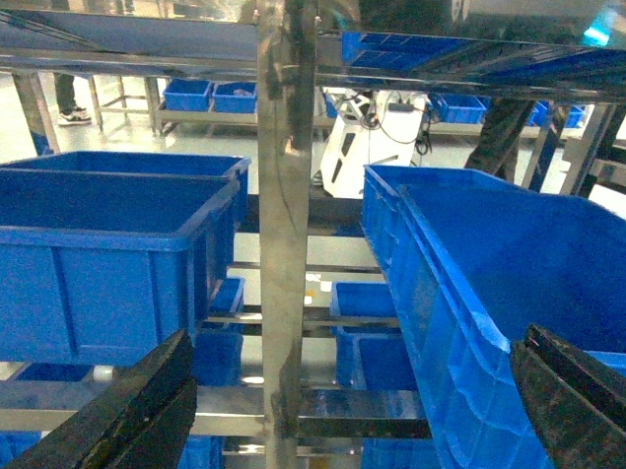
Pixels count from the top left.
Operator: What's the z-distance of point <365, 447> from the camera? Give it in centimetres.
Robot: Point <365, 447> lies at roughly 73.9 centimetres from the camera.
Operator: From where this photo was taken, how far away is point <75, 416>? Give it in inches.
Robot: Point <75, 416> lies at roughly 2.7 inches from the camera.
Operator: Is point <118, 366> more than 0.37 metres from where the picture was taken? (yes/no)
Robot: yes
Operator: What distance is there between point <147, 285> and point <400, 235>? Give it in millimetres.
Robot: Point <147, 285> and point <400, 235> sit about 365 millimetres from each other.
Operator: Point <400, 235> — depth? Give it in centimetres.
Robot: The distance between the lens and point <400, 235> is 61.2 centimetres.
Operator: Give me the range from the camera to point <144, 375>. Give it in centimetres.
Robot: The range from the camera to point <144, 375> is 7.8 centimetres.
